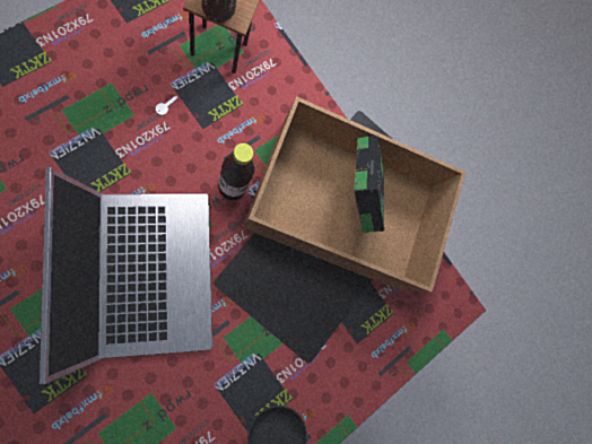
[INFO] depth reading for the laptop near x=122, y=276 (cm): 78.4
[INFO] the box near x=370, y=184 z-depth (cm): 71.8
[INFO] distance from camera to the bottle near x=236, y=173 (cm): 70.6
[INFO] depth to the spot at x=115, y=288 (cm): 77.9
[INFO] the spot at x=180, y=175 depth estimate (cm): 85.1
